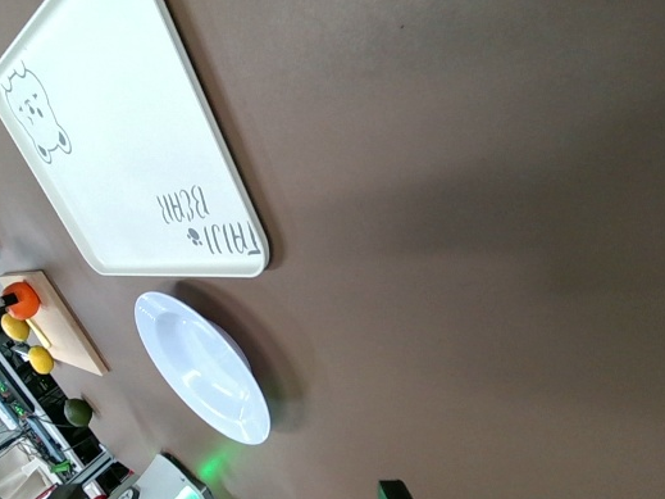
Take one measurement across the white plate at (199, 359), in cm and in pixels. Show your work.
Actual span ≈ 21.3 cm
Edge pixels: (137, 299), (269, 432)
Apparent span = √((269 - 137)² + (432 - 299)²) = 187 px
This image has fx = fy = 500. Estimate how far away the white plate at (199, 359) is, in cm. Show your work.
Depth = focal length × actual span / apparent span = 500 × 21.3 / 187 = 57.0 cm
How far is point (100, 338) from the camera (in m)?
0.908
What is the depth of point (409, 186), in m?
0.288
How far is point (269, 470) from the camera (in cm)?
70.3
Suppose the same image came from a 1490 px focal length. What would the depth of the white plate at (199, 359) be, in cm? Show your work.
Depth = focal length × actual span / apparent span = 1490 × 21.3 / 187 = 169.7 cm
